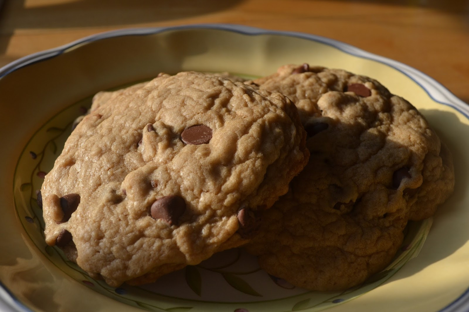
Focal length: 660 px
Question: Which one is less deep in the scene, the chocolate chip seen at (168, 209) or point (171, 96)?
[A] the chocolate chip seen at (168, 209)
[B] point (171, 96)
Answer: A

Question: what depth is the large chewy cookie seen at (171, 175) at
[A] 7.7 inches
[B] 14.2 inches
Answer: A

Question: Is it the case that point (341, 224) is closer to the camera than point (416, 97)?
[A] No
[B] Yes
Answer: B

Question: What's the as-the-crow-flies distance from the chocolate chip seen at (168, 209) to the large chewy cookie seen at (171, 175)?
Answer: 0.5 inches

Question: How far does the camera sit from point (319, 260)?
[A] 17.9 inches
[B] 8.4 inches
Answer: B

